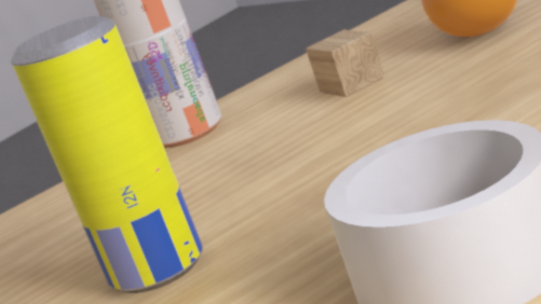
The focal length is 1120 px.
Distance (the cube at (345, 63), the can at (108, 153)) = 24.9 centimeters
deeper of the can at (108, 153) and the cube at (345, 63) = the cube
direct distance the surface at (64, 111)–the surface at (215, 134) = 24.6 centimeters
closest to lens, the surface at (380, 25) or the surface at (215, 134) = the surface at (215, 134)
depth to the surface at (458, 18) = 75.4 centimeters
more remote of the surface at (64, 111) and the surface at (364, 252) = the surface at (64, 111)
